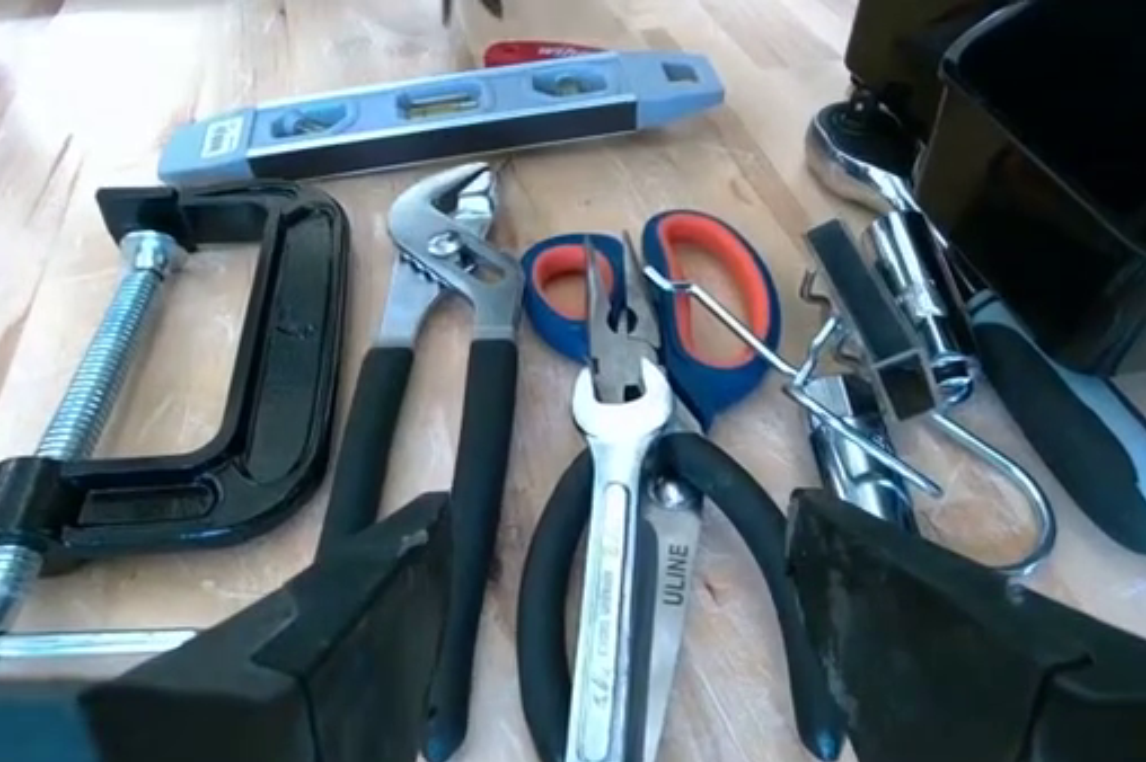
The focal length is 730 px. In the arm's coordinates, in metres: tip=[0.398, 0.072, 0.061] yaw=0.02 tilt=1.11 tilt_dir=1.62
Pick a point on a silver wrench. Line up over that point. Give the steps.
Silver wrench: at (610, 598)
Going straight down, the gripper lands at: (619, 672)
Gap right in the image ≈ -0.002 m
Gap up in the image ≈ 0.016 m
Image right, in the arm's axes = (cos(yaw), sin(yaw)) = (cos(0.02), sin(0.02)) = (1.000, 0.020)
Image up, in the arm's axes = (-sin(yaw), cos(yaw)) = (-0.020, 1.000)
Move = gap right × image right + gap up × image up = -0.002 × (1.000, 0.020) + 0.016 × (-0.020, 1.000) = (-0.002, 0.016) m
Target = tip + move = (0.398, 0.072) + (-0.002, 0.016) = (0.396, 0.088) m
Distance to move = √((-0.002)² + 0.016²) = 0.016 m
Lined up before the move (within 0.02 m)? 0.016 < 0.02, so yes
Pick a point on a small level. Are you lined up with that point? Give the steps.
Small level: at (443, 111)
Going straight down, the gripper lands at: (619, 672)
Gap right in the image ≈ -0.058 m
Gap up in the image ≈ 0.222 m
Image right, in the arm's axes = (cos(yaw), sin(yaw)) = (cos(0.02), sin(0.02)) = (1.000, 0.020)
Image up, in the arm's axes = (-sin(yaw), cos(yaw)) = (-0.020, 1.000)
Move = gap right × image right + gap up × image up = -0.058 × (1.000, 0.020) + 0.222 × (-0.020, 1.000) = (-0.062, 0.221) m
Target = tip + move = (0.398, 0.072) + (-0.062, 0.221) = (0.336, 0.293) m
Distance to move = √((-0.062)² + 0.221²) = 0.230 m
Lined up (within 0.02 m)? 0.230 ≥ 0.02, so no
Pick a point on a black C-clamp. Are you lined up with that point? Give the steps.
Black C-clamp: at (294, 373)
Going straight down, the gripper lands at: (619, 672)
Gap right in the image ≈ -0.089 m
Gap up in the image ≈ 0.090 m
Image right, in the arm's axes = (cos(yaw), sin(yaw)) = (cos(0.02), sin(0.02)) = (1.000, 0.020)
Image up, in the arm's axes = (-sin(yaw), cos(yaw)) = (-0.020, 1.000)
Move = gap right × image right + gap up × image up = -0.089 × (1.000, 0.020) + 0.090 × (-0.020, 1.000) = (-0.091, 0.088) m
Target = tip + move = (0.398, 0.072) + (-0.091, 0.088) = (0.307, 0.160) m
Distance to move = √((-0.091)² + 0.088²) = 0.127 m
Lined up (within 0.02 m)? 0.127 ≥ 0.02, so no
